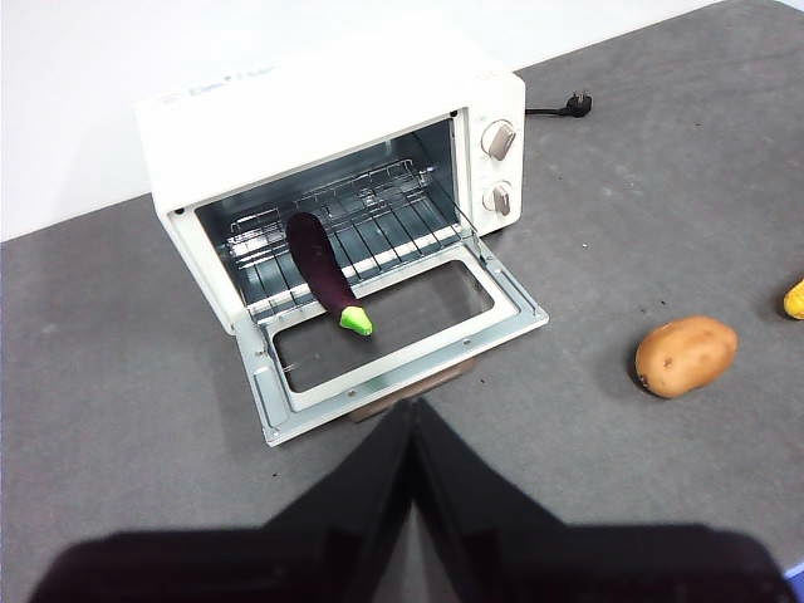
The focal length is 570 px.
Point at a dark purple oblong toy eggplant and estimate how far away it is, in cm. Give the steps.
Position in the image: (320, 266)
Opposite edges: (309, 286), (340, 271)
Span in the image = √((340 − 309)² + (286 − 271)²) = 34 px
Actual span ≈ 3.3 cm
Distance = focal length × actual span ÷ span in the image = 570 × 3.3 ÷ 34 = 55.3 cm
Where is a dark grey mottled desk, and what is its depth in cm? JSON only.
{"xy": [114, 327], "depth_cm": 68.2}
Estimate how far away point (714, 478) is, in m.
0.484
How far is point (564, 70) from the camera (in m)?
0.938
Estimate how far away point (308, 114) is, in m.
0.553
